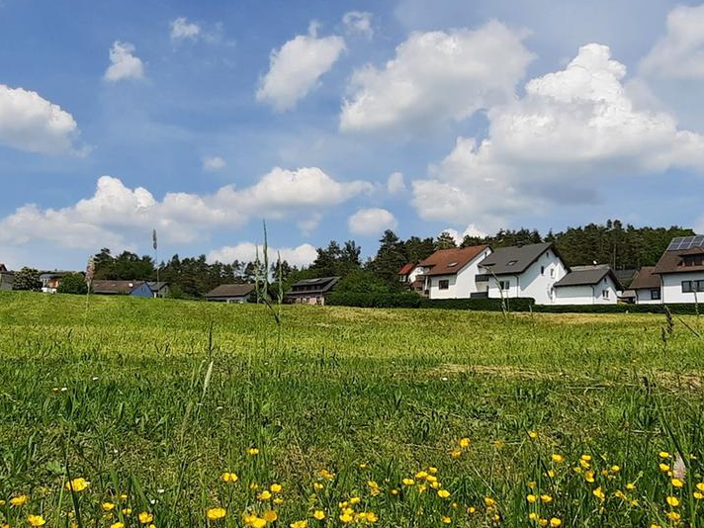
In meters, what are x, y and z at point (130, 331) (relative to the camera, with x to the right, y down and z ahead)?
(-5.84, 1.77, 17.90)

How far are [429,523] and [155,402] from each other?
4.17 m

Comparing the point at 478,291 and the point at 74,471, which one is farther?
the point at 478,291

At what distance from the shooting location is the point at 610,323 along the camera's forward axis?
29.1 m

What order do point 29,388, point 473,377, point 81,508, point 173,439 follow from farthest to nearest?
point 473,377
point 29,388
point 173,439
point 81,508

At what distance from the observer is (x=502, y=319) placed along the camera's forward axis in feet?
102

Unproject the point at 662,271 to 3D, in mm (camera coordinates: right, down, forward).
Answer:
(30856, 724, 65495)

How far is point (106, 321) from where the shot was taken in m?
23.1

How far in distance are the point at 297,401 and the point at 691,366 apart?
6.62 meters

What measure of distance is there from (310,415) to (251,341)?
31.3 ft

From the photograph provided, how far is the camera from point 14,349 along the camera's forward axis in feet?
38.2

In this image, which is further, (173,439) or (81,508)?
(173,439)

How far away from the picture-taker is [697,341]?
55.7ft

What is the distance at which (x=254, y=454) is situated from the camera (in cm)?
485

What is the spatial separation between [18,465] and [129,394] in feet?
9.63

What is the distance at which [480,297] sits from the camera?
6985cm

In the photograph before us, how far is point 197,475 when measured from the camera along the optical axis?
4.49 m

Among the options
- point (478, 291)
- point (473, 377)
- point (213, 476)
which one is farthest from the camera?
point (478, 291)

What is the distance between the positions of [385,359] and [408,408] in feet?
18.2

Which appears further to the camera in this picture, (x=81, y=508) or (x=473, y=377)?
(x=473, y=377)

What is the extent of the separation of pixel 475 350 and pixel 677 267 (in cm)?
5747

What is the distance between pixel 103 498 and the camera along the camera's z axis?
381cm

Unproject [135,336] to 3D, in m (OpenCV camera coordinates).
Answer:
(-5.14, 1.72, 16.19)
